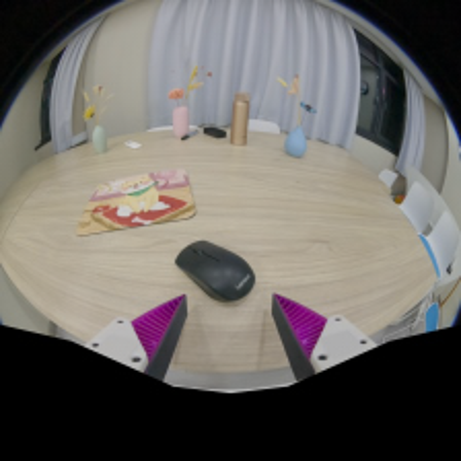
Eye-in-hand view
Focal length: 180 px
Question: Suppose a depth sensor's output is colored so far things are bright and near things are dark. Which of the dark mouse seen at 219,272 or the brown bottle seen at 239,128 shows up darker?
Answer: the dark mouse

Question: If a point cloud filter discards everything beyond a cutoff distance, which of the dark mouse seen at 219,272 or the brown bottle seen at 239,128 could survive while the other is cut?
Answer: the dark mouse

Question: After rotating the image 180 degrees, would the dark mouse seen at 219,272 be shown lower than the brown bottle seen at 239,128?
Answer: no

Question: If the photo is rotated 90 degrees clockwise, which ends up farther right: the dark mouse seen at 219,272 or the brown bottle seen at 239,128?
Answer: the brown bottle

